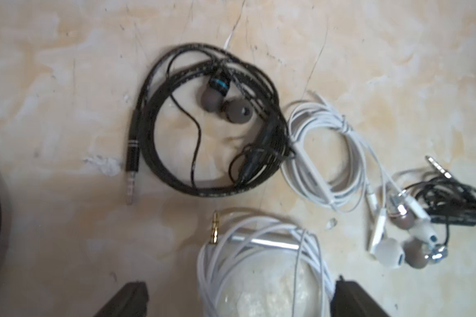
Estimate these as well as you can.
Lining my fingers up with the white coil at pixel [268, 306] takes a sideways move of 1.5 centimetres to the right.
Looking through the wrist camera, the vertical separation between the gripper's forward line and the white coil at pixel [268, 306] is 4.8 centimetres down.
